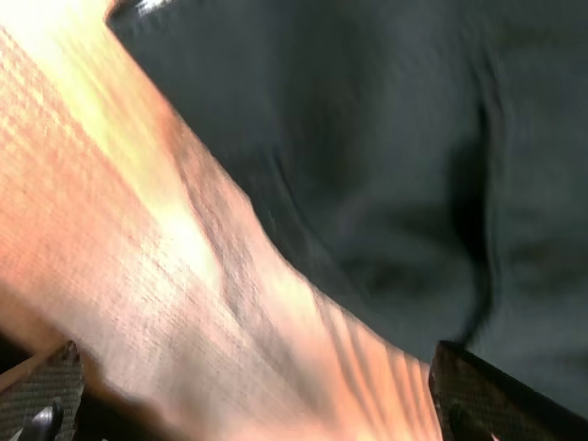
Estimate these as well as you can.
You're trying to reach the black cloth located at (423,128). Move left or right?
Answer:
right
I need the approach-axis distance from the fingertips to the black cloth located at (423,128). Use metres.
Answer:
0.045
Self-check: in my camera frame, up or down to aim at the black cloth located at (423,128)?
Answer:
up
